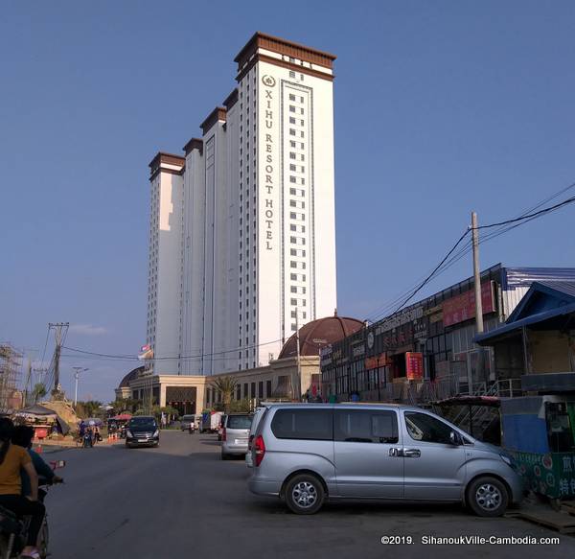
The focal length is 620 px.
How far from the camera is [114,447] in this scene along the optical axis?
129 ft

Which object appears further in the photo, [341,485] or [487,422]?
[487,422]

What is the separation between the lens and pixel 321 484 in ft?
35.8

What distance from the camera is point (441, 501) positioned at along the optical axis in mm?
10984

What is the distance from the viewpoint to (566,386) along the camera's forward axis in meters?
12.3

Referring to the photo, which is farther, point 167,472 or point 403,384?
point 403,384

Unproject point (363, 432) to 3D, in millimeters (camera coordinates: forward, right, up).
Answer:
(11188, 1378, -2773)

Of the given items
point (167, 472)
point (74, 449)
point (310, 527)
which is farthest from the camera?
point (74, 449)

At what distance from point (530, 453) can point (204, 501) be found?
6.70m

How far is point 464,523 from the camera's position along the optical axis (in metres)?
10.1

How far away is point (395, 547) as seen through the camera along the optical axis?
821 centimetres

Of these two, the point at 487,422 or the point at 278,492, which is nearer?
the point at 278,492

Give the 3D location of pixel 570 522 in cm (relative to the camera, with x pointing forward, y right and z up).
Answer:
(973, 446, -381)

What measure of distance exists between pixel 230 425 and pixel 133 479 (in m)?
8.79

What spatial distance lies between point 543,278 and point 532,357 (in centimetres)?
541

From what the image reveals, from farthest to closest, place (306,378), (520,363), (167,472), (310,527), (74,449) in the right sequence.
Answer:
(306,378), (74,449), (520,363), (167,472), (310,527)

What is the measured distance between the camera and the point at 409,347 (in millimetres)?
37250

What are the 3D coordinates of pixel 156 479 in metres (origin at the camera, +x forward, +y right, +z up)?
(17.31, -3.66, -5.60)

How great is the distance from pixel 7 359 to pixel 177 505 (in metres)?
52.0

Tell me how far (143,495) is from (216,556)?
21.7 ft

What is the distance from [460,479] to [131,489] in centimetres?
809

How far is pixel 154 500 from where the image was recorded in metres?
13.0

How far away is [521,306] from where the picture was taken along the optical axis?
23.4 m
